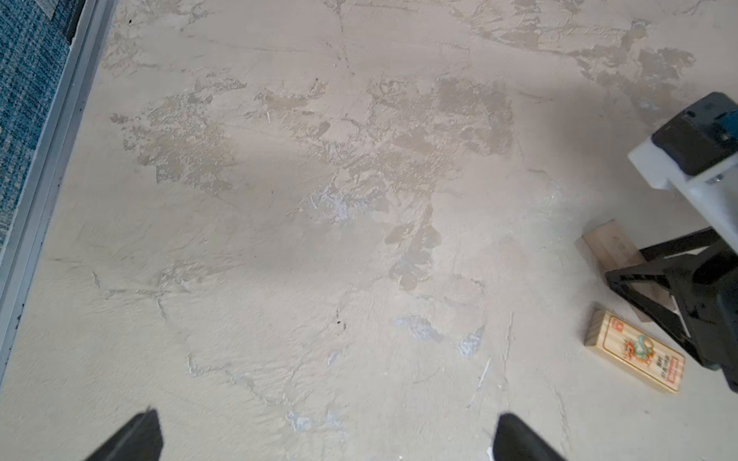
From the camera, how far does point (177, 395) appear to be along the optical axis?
0.878ft

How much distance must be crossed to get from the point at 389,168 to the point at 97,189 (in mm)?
269

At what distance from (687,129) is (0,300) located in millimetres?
535

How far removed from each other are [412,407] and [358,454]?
49mm

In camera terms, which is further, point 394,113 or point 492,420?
point 394,113

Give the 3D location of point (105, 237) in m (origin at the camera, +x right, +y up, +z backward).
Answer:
(-0.230, -0.006, -0.289)

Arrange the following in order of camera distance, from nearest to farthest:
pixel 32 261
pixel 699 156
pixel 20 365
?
pixel 699 156 < pixel 20 365 < pixel 32 261

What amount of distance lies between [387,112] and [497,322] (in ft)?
0.664

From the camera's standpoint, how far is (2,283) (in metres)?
0.309

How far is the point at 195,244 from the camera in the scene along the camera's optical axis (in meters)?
0.298

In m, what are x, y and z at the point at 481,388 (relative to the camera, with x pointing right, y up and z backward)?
(0.082, -0.110, -0.297)

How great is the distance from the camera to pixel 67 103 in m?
0.350

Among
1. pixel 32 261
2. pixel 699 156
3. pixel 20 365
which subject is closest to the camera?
pixel 699 156

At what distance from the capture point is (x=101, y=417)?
0.845 feet

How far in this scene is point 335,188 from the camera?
32.6 centimetres

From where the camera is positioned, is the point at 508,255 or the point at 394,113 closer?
the point at 508,255

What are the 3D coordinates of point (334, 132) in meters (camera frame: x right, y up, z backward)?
(-0.035, 0.090, -0.341)

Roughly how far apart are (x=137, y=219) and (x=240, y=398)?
0.168 meters

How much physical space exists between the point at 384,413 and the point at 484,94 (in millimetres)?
292

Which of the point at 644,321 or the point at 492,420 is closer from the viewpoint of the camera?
the point at 492,420

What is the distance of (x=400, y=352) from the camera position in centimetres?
29.6

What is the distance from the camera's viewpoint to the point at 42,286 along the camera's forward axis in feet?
0.897

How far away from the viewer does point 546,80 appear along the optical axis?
1.261 ft
